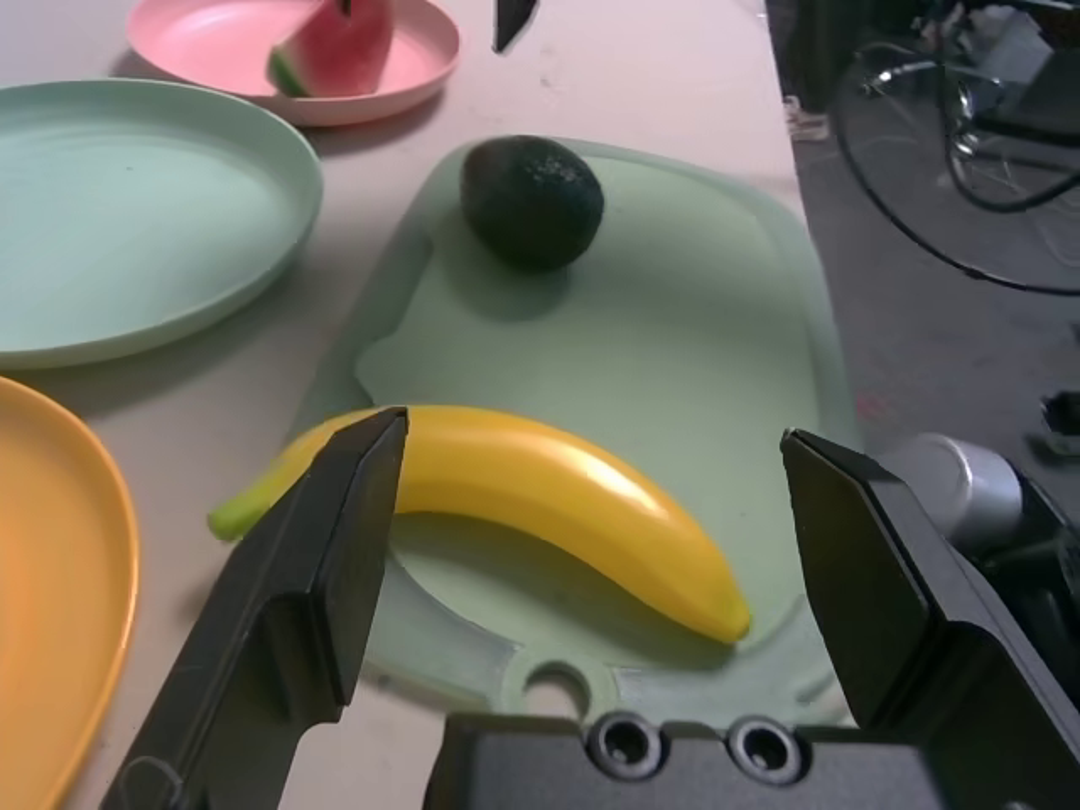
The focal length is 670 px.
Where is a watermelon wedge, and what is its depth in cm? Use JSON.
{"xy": [329, 43], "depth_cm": 35.4}
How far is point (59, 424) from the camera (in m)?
0.20
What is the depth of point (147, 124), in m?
0.33
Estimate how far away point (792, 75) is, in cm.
218.7
